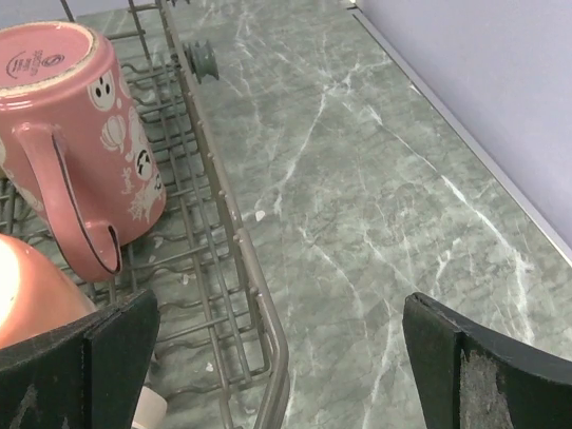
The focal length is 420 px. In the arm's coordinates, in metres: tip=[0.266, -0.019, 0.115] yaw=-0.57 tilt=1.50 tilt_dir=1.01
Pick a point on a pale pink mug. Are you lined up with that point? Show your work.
Pale pink mug: at (3, 290)
Spot straight below the gripper: (294, 392)
Gap right in the image: about -0.112 m
Gap up in the image: about 0.008 m
Image right, in the arm's axes = (cos(yaw), sin(yaw)) = (cos(-0.57), sin(-0.57)) = (0.842, -0.540)
Image up, in the arm's axes = (-sin(yaw), cos(yaw)) = (0.540, 0.842)
Move = gap right * image right + gap up * image up = -0.112 * (0.842, -0.540) + 0.008 * (0.540, 0.842) = (-0.090, 0.067) m
Target = tip + move = (0.266, -0.019) + (-0.090, 0.067) = (0.176, 0.048) m
Distance to move = sqrt((-0.090)^2 + 0.067^2) = 0.112 m
Lined up (within 0.02 m)? 0.112 >= 0.02, so no
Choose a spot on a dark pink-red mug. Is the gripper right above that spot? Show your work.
Dark pink-red mug: at (56, 116)
Spot straight below the gripper: (294, 392)
Gap right in the image: about -0.118 m
Gap up in the image: about 0.100 m
Image right, in the arm's axes = (cos(yaw), sin(yaw)) = (cos(-0.57), sin(-0.57)) = (0.842, -0.540)
Image up, in the arm's axes = (-sin(yaw), cos(yaw)) = (0.540, 0.842)
Move = gap right * image right + gap up * image up = -0.118 * (0.842, -0.540) + 0.100 * (0.540, 0.842) = (-0.045, 0.148) m
Target = tip + move = (0.266, -0.019) + (-0.045, 0.148) = (0.221, 0.129) m
Distance to move = sqrt((-0.045)^2 + 0.148^2) = 0.155 m
Lined up (within 0.02 m)? 0.155 >= 0.02, so no
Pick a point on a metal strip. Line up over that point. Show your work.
Metal strip: at (499, 174)
Spot straight below the gripper: (294, 392)
Gap right in the image: about 0.175 m
Gap up in the image: about 0.188 m
Image right, in the arm's axes = (cos(yaw), sin(yaw)) = (cos(-0.57), sin(-0.57)) = (0.842, -0.540)
Image up, in the arm's axes = (-sin(yaw), cos(yaw)) = (0.540, 0.842)
Move = gap right * image right + gap up * image up = 0.175 * (0.842, -0.540) + 0.188 * (0.540, 0.842) = (0.249, 0.064) m
Target = tip + move = (0.266, -0.019) + (0.249, 0.064) = (0.515, 0.045) m
Distance to move = sqrt(0.249^2 + 0.064^2) = 0.257 m
Lined up before moving (within 0.02 m)? 0.257 >= 0.02, so no
